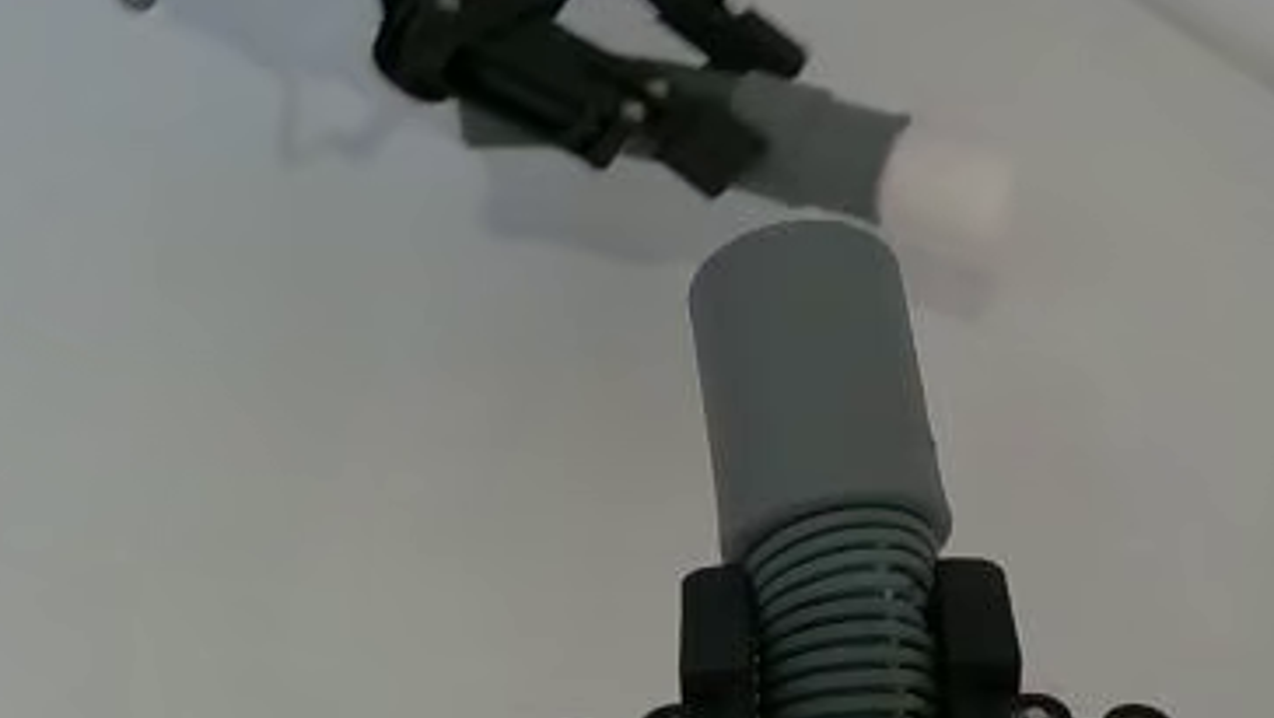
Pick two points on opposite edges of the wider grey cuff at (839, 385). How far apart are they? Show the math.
Actual size ~ 2.8 cm
Endpoints: (704, 403), (920, 375)
Size in pixels = sqrt((920 - 704)**2 + (403 - 375)**2) = 218 px
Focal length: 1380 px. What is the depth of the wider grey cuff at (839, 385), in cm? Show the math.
Distance from the camera = focal length * actual size / size in pixels = 1380 * 2.8 / 218 = 17.7 cm
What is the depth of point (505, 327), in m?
0.358
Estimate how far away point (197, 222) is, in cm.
38.2
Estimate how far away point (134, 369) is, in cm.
34.5
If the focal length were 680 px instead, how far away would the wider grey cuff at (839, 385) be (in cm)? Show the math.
Distance from the camera = focal length * actual size / size in pixels = 680 * 2.8 / 218 = 8.7 cm
